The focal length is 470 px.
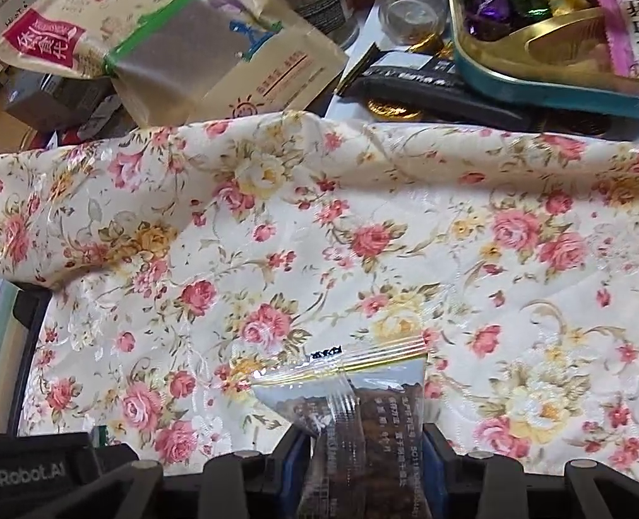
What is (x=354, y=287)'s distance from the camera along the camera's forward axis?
25.8 cm

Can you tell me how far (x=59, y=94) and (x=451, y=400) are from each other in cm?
37.6

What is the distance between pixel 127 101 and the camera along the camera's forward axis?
0.924 feet

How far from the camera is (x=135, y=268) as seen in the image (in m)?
0.32

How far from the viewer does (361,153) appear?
25.9cm

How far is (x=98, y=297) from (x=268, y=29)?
8.84 inches

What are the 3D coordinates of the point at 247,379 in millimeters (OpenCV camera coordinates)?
(-39, 64, 246)

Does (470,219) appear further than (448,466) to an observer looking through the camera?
Yes

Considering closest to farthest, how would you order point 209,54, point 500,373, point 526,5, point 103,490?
point 103,490
point 500,373
point 526,5
point 209,54

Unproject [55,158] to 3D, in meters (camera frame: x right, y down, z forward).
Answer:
(-0.201, -0.082, 0.314)

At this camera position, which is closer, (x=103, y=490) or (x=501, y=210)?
(x=103, y=490)

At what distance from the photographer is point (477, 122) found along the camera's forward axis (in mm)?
272

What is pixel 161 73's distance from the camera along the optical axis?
0.922ft

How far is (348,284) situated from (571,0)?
23.5 centimetres

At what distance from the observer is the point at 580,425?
184 millimetres

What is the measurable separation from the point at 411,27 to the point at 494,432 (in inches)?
11.84

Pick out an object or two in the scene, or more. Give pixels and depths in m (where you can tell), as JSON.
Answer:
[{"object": "clear-wrapped dark brown snack packet", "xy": [367, 449]}, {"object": "floral cloth", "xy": [480, 234], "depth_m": 0.253}]

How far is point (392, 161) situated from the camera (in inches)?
10.10
